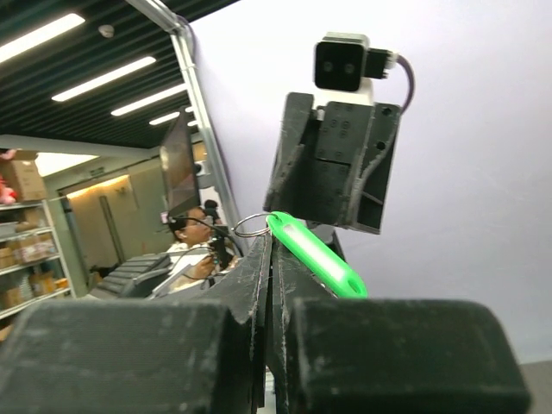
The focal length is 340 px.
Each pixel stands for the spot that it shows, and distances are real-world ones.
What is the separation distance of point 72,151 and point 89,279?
1.913 metres

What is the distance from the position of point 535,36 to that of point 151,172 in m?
5.031

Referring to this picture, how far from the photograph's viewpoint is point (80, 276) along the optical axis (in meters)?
4.920

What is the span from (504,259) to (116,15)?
2.761 meters

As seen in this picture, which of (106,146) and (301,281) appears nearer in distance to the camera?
(301,281)

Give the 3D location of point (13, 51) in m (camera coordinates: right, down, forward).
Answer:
(-1.955, -1.151, 2.478)

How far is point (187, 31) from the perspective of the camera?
2.557 ft

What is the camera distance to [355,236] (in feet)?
2.514

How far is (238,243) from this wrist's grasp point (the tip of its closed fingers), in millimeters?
686

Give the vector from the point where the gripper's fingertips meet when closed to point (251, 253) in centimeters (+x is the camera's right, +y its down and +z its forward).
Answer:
(-0.7, -0.1, -2.7)

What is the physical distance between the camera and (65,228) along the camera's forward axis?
4.972 m

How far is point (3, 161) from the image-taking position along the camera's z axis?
11.483 feet

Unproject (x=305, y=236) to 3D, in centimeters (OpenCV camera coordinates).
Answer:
(1.1, 1.2, 13.1)

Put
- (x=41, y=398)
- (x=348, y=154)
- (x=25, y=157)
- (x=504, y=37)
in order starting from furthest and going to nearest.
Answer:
1. (x=25, y=157)
2. (x=504, y=37)
3. (x=348, y=154)
4. (x=41, y=398)

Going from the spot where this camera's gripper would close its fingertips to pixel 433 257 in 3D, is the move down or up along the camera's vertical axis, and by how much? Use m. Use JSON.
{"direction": "down", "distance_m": 0.094}

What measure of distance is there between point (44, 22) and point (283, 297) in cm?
297.0

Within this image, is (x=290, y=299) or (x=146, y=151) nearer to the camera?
(x=290, y=299)

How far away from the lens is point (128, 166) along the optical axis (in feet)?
16.600

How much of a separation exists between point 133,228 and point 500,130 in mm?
5103

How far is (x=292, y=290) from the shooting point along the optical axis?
8.9 centimetres

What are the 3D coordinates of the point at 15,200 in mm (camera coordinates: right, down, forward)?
(-2673, -63, 3404)

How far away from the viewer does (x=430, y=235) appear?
28.91 inches

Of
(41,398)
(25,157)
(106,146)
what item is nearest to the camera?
(41,398)

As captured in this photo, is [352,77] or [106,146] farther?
[106,146]

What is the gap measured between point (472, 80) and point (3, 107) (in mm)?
4100

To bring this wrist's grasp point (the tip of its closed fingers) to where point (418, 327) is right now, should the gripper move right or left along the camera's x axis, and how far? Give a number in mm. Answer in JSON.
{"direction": "right", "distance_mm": 17}

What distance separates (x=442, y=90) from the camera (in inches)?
27.28
